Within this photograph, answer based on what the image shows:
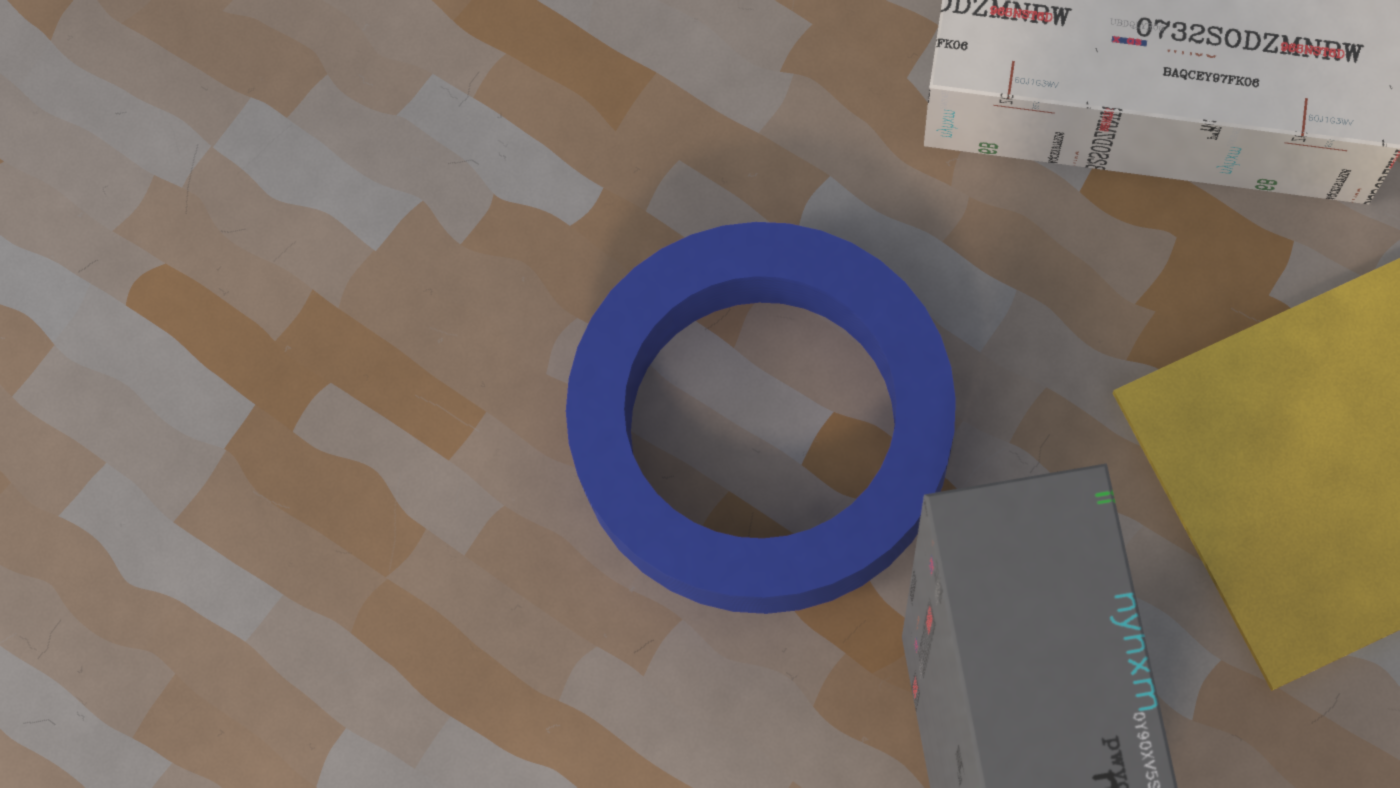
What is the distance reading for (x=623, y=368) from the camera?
0.677 meters

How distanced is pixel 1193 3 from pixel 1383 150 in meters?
0.067

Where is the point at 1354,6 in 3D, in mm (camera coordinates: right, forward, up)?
(183, 672, 108)

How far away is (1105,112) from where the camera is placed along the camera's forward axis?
0.670 meters

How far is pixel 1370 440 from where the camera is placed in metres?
0.681

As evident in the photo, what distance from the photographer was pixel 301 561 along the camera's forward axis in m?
0.691

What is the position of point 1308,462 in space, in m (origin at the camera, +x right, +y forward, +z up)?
(0.172, 0.680, -0.019)

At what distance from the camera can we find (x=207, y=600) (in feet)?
2.261

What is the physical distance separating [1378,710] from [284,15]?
38.2 cm

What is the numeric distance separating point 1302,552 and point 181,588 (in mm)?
318

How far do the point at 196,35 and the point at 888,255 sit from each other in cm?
22.3

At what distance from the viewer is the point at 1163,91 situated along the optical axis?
66.8 cm

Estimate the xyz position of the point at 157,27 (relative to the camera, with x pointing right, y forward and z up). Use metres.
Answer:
(-0.167, 0.740, 0.113)

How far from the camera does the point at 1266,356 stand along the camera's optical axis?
0.689 meters

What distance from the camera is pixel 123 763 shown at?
0.677 m

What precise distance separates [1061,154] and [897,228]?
2.06 inches

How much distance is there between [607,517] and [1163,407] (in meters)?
0.162

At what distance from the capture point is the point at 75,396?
2.323 ft
